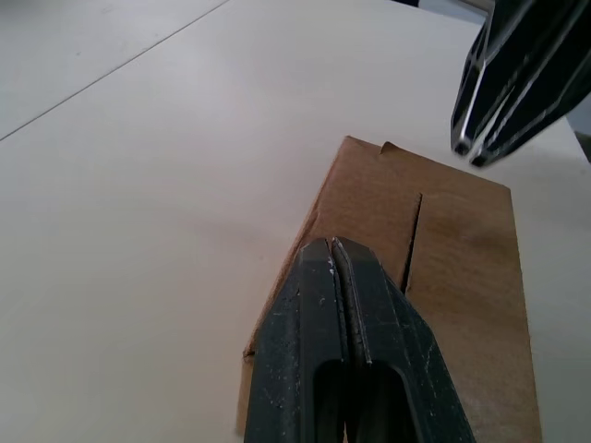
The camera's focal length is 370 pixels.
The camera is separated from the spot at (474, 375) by 8.9 centimetres.
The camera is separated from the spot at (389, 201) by 12.2 centimetres.
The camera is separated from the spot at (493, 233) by 12.1 centimetres.
